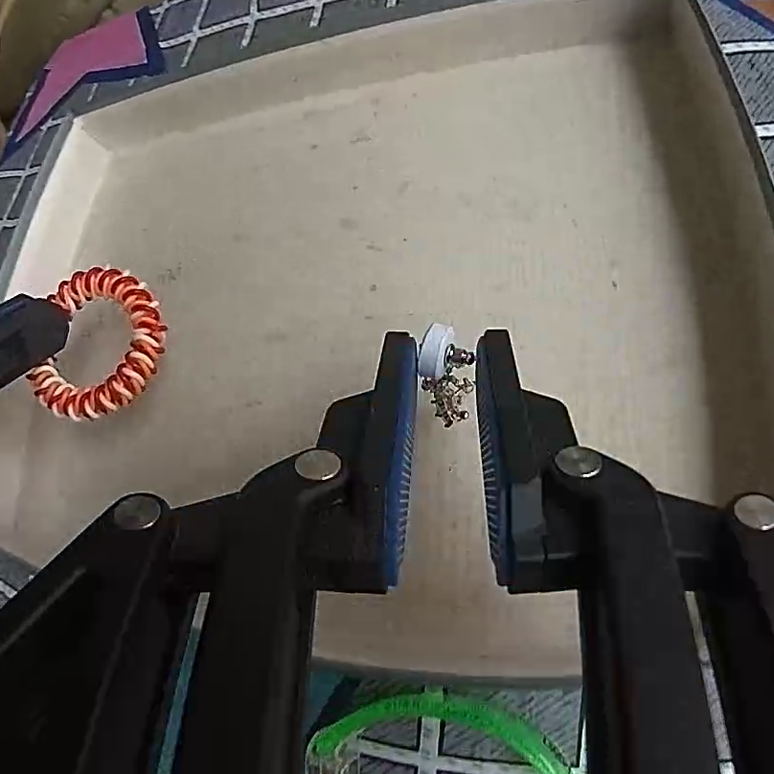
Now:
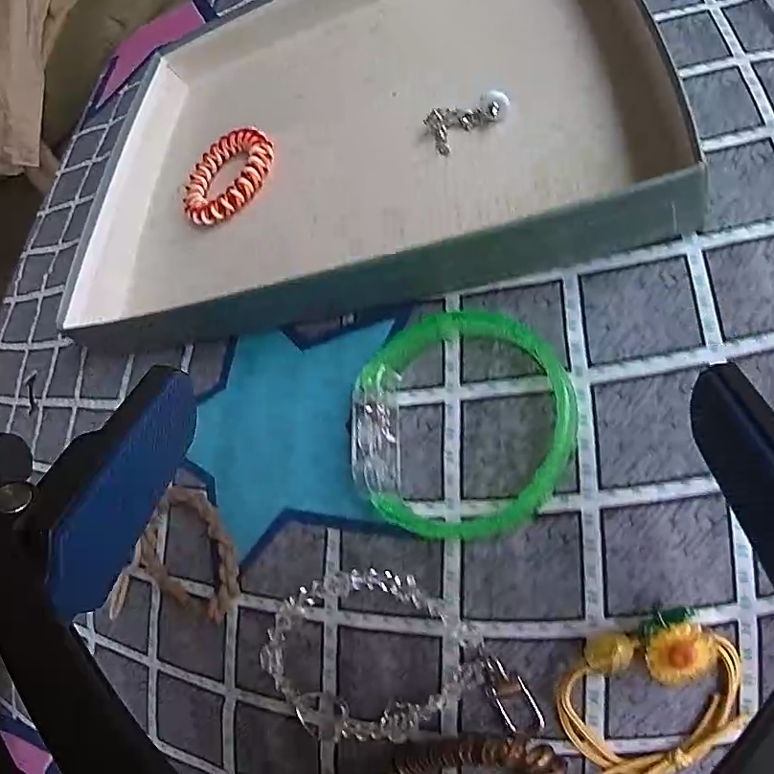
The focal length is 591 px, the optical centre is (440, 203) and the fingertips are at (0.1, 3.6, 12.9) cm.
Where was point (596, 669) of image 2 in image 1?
out of view
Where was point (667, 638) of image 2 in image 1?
out of view
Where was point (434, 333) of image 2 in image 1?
[411, 709]
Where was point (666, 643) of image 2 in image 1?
out of view
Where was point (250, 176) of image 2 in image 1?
[139, 368]
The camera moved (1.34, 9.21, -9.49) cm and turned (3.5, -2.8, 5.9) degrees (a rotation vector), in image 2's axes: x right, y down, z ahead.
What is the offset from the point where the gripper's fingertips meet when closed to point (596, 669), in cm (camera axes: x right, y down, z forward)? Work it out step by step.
Same point in image 1: out of view, so can't triangulate
Estimated depth ~ 11.6 cm
Right of the camera ~ 4.1 cm
Down from the camera ~ 12.3 cm
From the fingertips = (right, down, depth) - fingertips = (4.1, 12.3, 11.6) - (0.1, 3.6, 12.9) = (4.0, 8.7, -1.3) cm
Between the fingers? no
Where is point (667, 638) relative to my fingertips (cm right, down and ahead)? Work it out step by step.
Same point in image 1: out of view, so can't triangulate
Estimated depth ~ 11.4 cm
Right of the camera ~ 5.9 cm
Down from the camera ~ 11.3 cm
From the fingertips = (right, down, depth) - fingertips = (5.9, 11.3, 11.4) - (0.1, 3.6, 12.9) = (5.8, 7.7, -1.5) cm
Between the fingers? no
